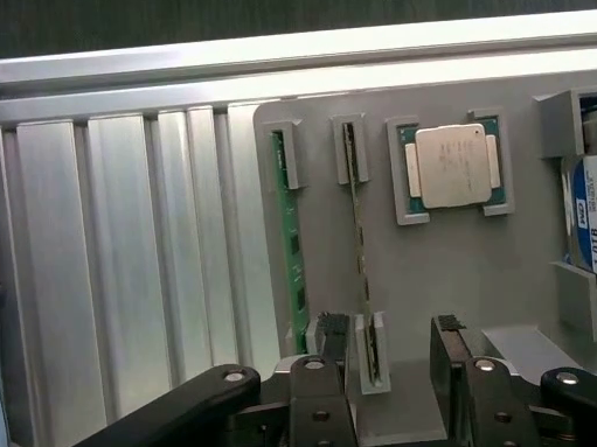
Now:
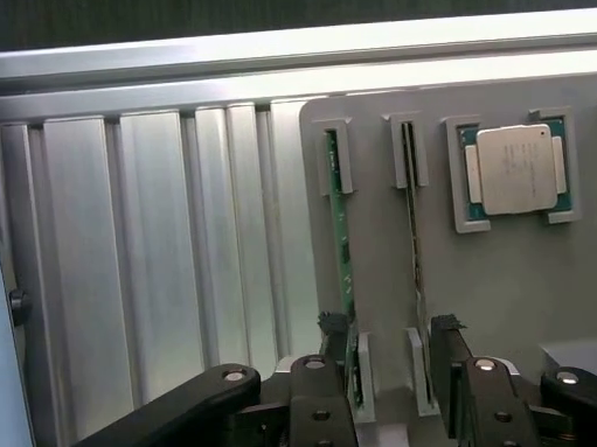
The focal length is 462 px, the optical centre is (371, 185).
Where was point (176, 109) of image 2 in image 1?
[140, 112]
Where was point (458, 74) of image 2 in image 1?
[402, 77]
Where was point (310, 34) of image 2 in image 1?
[263, 42]
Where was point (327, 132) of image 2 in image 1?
[274, 133]
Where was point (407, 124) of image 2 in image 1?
[347, 125]
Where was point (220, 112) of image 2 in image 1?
[180, 115]
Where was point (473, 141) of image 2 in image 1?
[412, 140]
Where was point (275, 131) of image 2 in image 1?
[231, 132]
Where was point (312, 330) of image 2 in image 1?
[268, 317]
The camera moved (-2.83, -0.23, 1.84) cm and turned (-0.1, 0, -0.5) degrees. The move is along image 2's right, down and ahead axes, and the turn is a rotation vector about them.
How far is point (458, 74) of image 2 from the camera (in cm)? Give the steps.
Match in image 1: (402, 77)
Lens distortion: small
Corrected for the turn = (402, 77) rotated by (0.1, 0, 0.5) degrees = (403, 76)
Shift in x = 403 - 458 = -55 px
Pixels from centre = 403 - 371 = 32 px
Depth = (focal length * move right - pixels from centre * move ahead) / shift = (462 * (-2.83) - 32 * 1.84) / (-55) = (-1307.46 - 58.88) / (-55) = -1366.34 / (-55) = 24.8 cm
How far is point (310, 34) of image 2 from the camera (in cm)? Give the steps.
Match in image 1: (263, 42)
Lens distortion: small
Corrected for the turn = (263, 42) rotated by (0.1, 0, 0.5) degrees = (264, 40)
Shift in x = 264 - 310 = -46 px
Pixels from centre = 264 - 371 = -107 px
Depth = (focal length * move right - pixels from centre * move ahead) / shift = (462 * (-2.83) - (-107) * 1.84) / (-46) = (-1307.46 - (-196.88)) / (-46) = -1110.58 / (-46) = 24.1 cm
